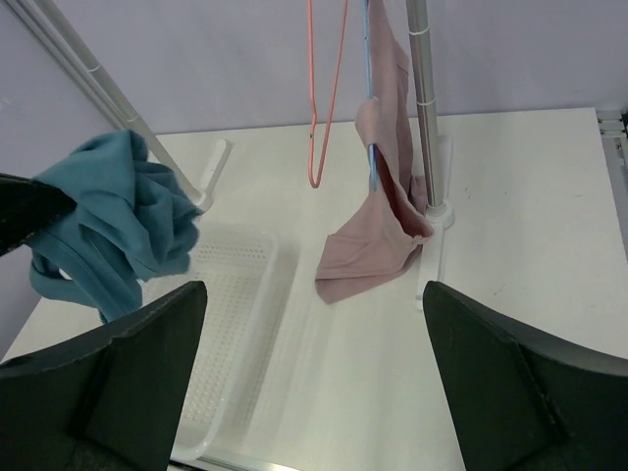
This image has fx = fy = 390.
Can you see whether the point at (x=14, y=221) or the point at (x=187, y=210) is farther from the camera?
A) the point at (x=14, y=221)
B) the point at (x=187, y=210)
B) the point at (x=187, y=210)
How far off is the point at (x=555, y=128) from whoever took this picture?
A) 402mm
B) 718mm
B) 718mm
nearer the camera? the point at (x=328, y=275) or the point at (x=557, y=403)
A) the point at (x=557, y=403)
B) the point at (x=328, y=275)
A) the point at (x=557, y=403)
